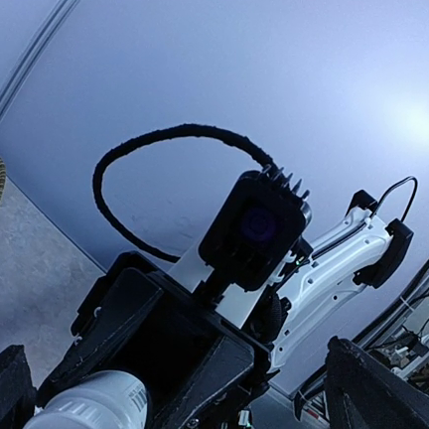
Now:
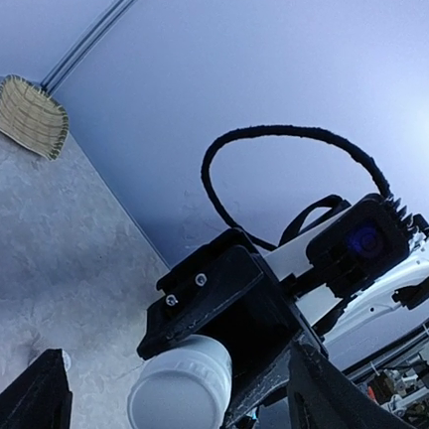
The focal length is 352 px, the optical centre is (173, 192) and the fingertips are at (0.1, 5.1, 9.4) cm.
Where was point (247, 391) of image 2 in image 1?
[164, 418]
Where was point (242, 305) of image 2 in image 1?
[152, 327]
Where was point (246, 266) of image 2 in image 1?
[140, 287]
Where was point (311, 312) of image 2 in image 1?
[234, 314]
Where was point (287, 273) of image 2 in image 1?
[197, 282]
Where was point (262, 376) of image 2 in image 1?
[180, 398]
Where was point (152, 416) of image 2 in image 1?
out of view
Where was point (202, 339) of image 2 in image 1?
[106, 374]
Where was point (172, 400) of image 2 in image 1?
out of view
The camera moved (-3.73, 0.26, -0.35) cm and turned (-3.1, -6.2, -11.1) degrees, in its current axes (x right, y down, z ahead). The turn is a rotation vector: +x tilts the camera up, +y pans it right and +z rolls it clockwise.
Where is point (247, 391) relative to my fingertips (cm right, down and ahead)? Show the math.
In image 1: (164, 418)
Lens distortion: too large to triangulate
Estimated depth ≈ 11.6 cm
Right of the camera ≈ 2.8 cm
Down from the camera ≈ 7.5 cm
From the fingertips = (right, down, depth) - fingertips = (2.8, 7.5, 11.6) - (0.1, 5.1, 9.4) = (2.7, 2.4, 2.2) cm
Would closing now pinch that exact spot? no
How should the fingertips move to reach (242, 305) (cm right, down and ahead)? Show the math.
In image 1: (152, 327)
Lens distortion: too large to triangulate
Estimated depth ≈ 17.2 cm
Right of the camera ≈ 3.5 cm
Down from the camera ≈ 5.8 cm
From the fingertips = (right, down, depth) - fingertips = (3.5, 5.8, 17.2) - (0.1, 5.1, 9.4) = (3.4, 0.7, 7.8) cm
Would closing now pinch that exact spot? no
